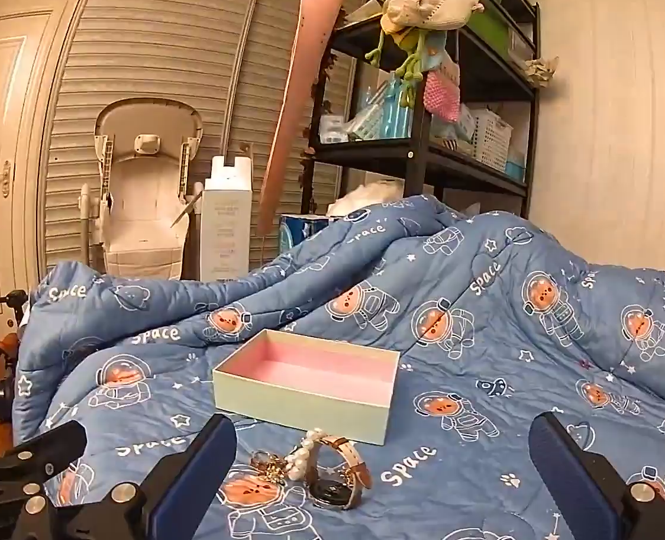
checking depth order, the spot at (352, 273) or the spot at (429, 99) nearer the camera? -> The spot at (352, 273) is nearer the lens.
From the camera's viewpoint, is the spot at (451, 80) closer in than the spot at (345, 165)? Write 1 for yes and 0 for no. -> 1
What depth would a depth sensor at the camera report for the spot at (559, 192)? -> About 50.1 inches.
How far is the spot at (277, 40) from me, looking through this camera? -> 65.5 inches, roughly.
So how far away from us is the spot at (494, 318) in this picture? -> I'd say 21.6 inches.
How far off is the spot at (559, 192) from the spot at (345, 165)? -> Around 34.7 inches.
